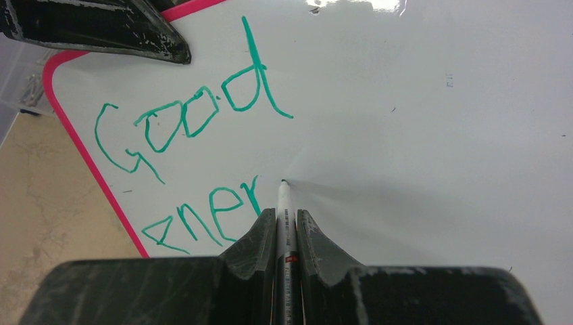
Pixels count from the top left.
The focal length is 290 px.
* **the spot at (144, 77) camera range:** 17.8 centimetres.
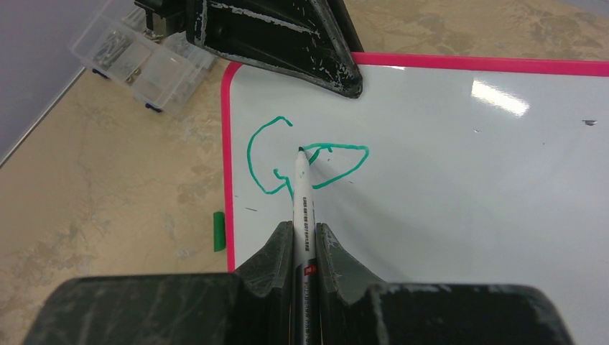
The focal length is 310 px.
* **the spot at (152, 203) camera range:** 37.0 centimetres.
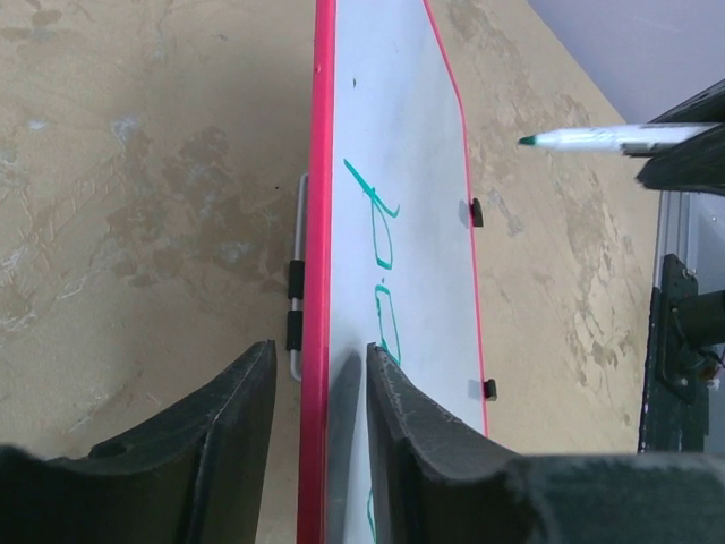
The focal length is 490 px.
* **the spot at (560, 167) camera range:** 59.2 centimetres.
